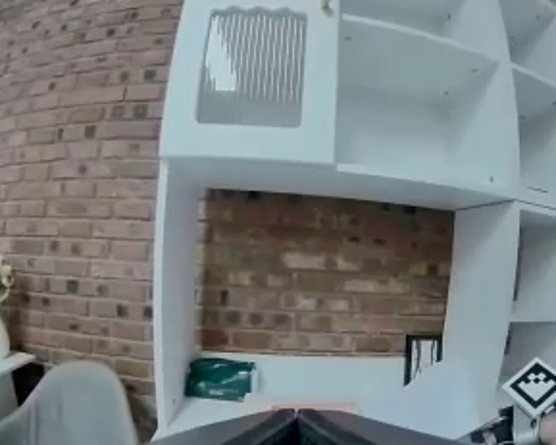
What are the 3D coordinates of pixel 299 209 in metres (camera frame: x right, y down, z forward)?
(0.058, -0.038, 0.812)

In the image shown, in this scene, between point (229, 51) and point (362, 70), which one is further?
point (362, 70)

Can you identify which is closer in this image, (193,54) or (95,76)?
(193,54)

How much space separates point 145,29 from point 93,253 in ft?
2.397

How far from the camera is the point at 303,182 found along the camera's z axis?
24.51 inches

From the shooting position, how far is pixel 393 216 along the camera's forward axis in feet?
2.682

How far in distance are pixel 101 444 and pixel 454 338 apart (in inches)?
39.53

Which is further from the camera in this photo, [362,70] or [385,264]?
[385,264]

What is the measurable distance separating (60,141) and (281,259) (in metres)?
0.791

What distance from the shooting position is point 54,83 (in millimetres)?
832

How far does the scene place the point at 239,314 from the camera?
30.93 inches

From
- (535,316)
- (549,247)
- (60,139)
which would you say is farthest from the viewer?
(60,139)

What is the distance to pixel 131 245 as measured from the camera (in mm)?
792

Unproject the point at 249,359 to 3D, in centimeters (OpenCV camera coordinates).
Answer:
(-7.9, 35.3, 70.0)

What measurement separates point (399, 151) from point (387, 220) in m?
0.200

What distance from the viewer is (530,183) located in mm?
719

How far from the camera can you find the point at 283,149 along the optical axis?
0.488 meters

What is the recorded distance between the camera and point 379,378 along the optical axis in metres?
0.690

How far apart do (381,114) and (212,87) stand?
1.583 feet

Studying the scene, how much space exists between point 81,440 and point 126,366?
250 mm

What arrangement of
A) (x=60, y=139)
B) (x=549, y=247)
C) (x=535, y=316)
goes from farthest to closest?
1. (x=60, y=139)
2. (x=549, y=247)
3. (x=535, y=316)

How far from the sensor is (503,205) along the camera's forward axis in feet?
1.802

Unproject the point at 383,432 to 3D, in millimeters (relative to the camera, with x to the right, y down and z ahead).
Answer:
(34, 66, 74)
